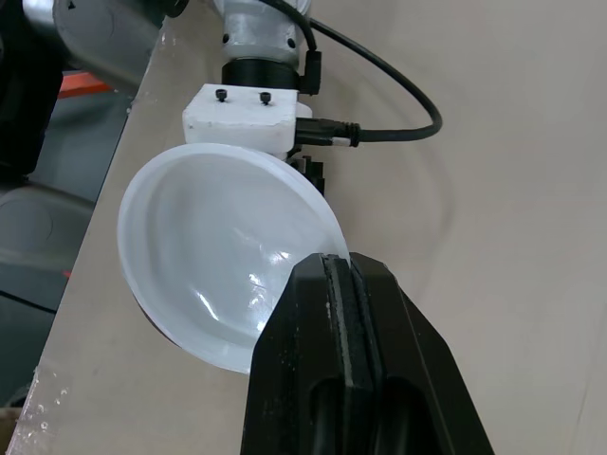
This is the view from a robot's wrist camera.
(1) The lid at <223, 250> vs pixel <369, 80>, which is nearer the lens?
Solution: The lid at <223, 250>
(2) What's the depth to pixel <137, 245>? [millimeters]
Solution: 112 millimeters
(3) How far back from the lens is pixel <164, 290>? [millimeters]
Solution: 117 millimeters
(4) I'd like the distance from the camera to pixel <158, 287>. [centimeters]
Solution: 11.6 centimeters
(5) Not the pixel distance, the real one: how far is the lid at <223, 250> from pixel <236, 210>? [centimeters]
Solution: 1.5 centimeters
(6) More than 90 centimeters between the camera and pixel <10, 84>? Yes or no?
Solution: No
